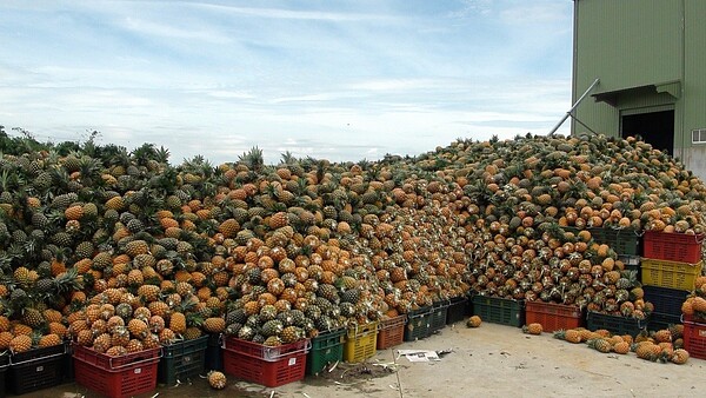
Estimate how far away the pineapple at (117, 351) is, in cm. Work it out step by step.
Edges: (106, 352), (126, 352)
True size: about 19.3 cm
Size in the image = 126 - 106 = 20 px
Focal length: about 600 px
Depth = focal length * true size / size in the image = 600 * 19.3 / 20 = 579.0 cm
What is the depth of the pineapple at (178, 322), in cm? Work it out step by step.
Edges: (177, 312), (177, 333)
True size: about 21.5 cm
Size in the image = 333 - 312 = 21 px
Depth = focal length * true size / size in the image = 600 * 21.5 / 21 = 614.3 cm
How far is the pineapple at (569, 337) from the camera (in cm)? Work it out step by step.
Edges: (553, 336), (582, 336)
True size: about 39.5 cm
Size in the image = 582 - 553 = 29 px
Depth = focal length * true size / size in the image = 600 * 39.5 / 29 = 817.2 cm
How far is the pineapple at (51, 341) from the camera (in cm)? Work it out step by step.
Edges: (38, 343), (61, 338)
True size: about 22.8 cm
Size in the image = sqrt((61 - 38)^2 + (343 - 338)^2) = 24 px
Depth = focal length * true size / size in the image = 600 * 22.8 / 24 = 570.0 cm
